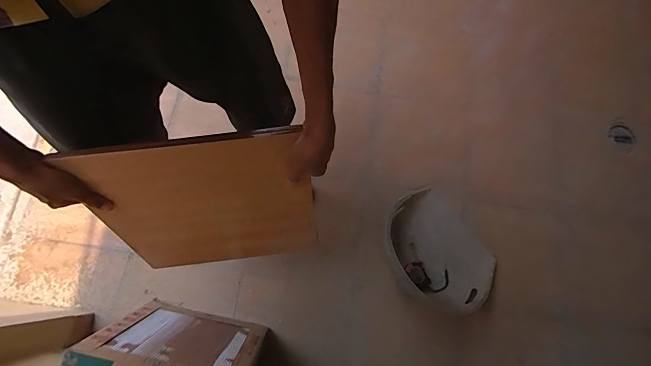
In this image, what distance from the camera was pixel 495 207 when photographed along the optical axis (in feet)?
4.525

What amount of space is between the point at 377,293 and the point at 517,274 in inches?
21.24

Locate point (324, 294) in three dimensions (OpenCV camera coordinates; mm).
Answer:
(-4, 400, 1224)

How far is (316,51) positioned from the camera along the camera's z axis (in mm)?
413

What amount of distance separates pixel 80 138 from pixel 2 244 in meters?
1.035

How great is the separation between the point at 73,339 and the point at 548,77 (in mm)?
2163

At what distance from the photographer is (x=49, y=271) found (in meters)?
1.178

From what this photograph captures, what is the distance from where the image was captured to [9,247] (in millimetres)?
1201

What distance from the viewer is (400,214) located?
1320 mm

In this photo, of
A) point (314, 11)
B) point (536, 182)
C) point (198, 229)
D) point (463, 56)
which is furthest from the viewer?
point (463, 56)

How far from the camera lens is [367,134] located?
143.7 cm

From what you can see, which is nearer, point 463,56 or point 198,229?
point 198,229

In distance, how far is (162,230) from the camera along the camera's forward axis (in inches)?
27.54

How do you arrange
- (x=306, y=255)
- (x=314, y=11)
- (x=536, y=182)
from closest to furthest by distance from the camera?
(x=314, y=11) → (x=306, y=255) → (x=536, y=182)

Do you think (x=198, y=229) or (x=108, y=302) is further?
(x=108, y=302)

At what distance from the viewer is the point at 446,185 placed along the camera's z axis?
1403 millimetres

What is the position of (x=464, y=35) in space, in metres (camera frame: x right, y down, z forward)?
(0.703, -0.745, 1.714)

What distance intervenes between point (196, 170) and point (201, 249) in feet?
0.793

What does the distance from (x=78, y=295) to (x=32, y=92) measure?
933 millimetres

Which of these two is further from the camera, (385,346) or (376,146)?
(376,146)

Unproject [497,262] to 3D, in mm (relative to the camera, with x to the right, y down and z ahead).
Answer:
(651, 301, 1288)

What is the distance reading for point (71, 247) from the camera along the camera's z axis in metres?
1.204

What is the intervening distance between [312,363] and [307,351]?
39mm
